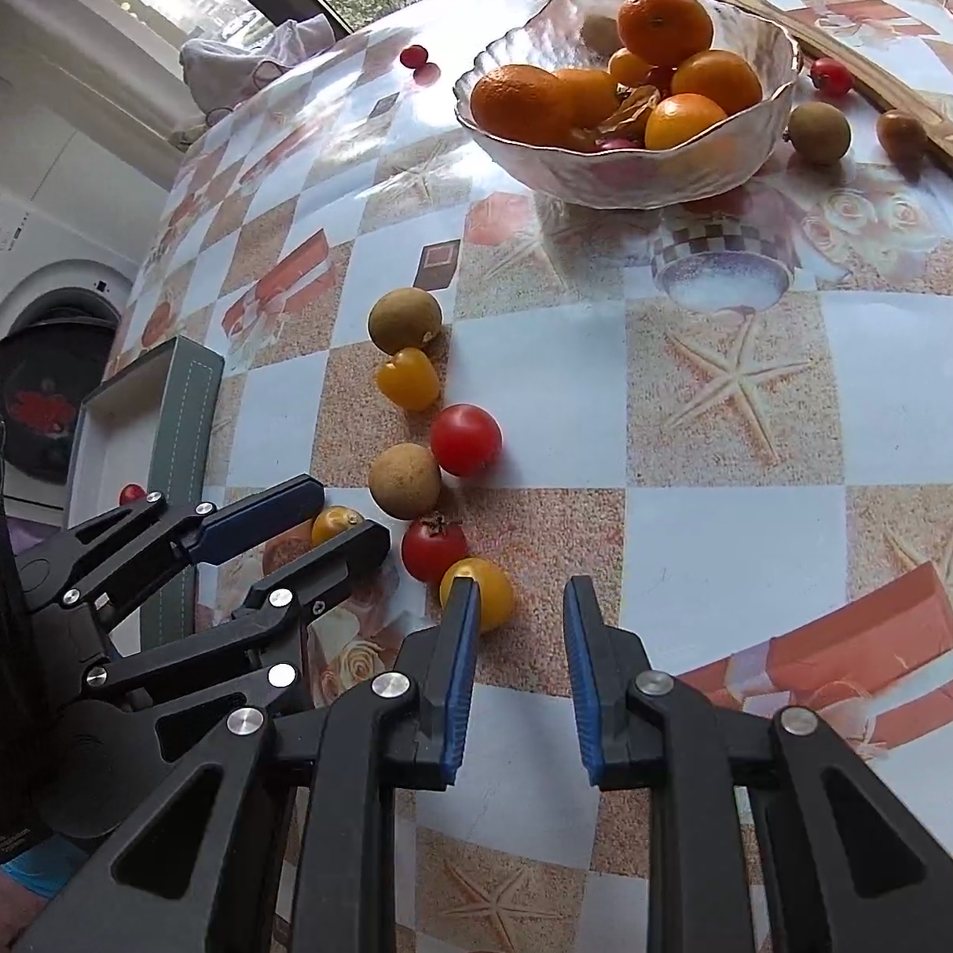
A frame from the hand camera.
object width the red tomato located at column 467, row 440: 2.1 cm
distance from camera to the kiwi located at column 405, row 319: 16.1 cm
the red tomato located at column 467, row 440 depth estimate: 14.4 cm
